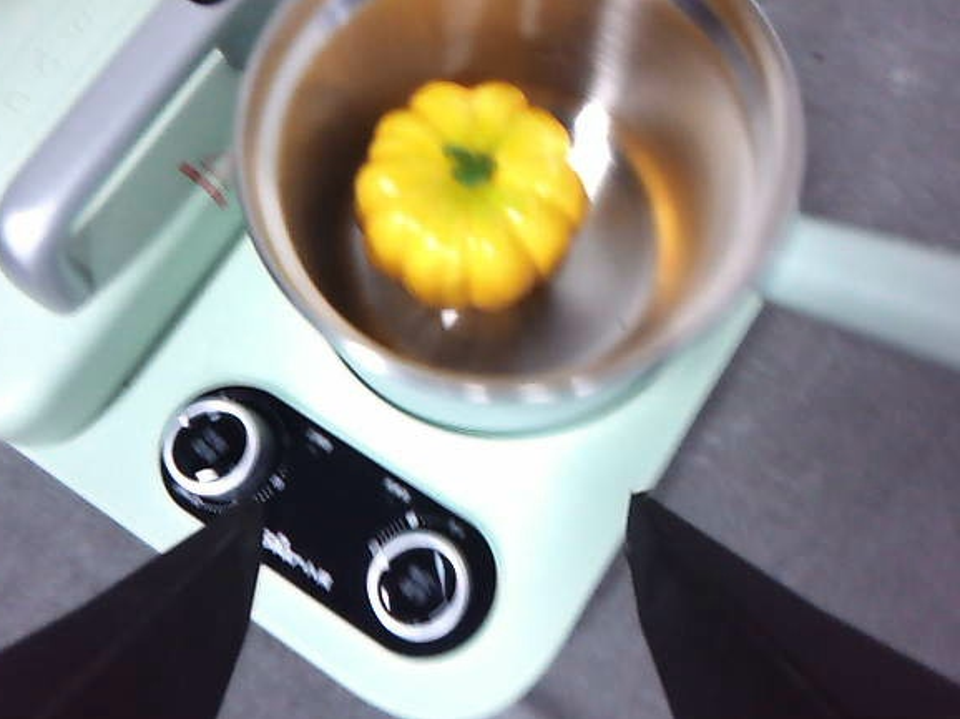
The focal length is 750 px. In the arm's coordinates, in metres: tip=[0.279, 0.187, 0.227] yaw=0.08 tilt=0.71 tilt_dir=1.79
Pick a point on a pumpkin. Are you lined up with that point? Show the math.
Pumpkin: pixel (470, 195)
Going straight down, the gripper lands at: (488, 563)
Gap right in the image: about -0.002 m
Gap up in the image: about 0.112 m
Image right, in the arm's axes = (cos(yaw), sin(yaw)) = (cos(0.08), sin(0.08)) = (0.997, 0.080)
Image up, in the arm's axes = (-sin(yaw), cos(yaw)) = (-0.080, 0.997)
Move = gap right * image right + gap up * image up = -0.002 * (0.997, 0.080) + 0.112 * (-0.080, 0.997) = (-0.011, 0.112) m
Goal = tip + move = (0.279, 0.187) + (-0.011, 0.112) = (0.268, 0.299) m
Distance to move = sqrt((-0.011)^2 + 0.112^2) = 0.113 m
Lined up (within 0.02 m)? 0.113 >= 0.02, so no
